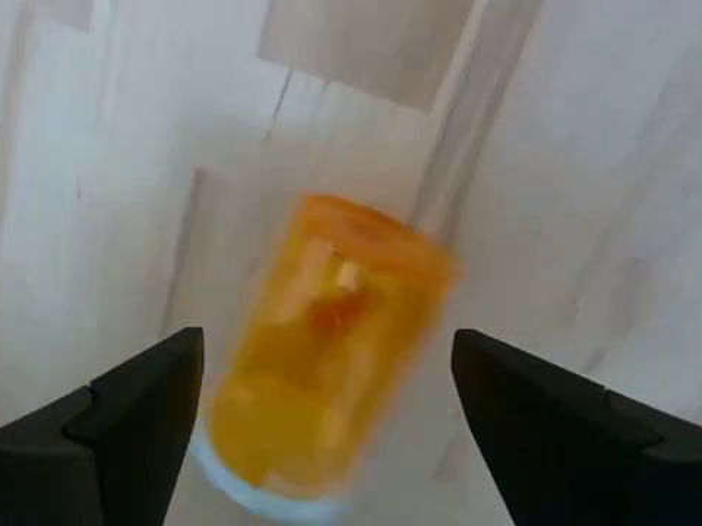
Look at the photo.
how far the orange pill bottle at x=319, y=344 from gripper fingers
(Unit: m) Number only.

0.010

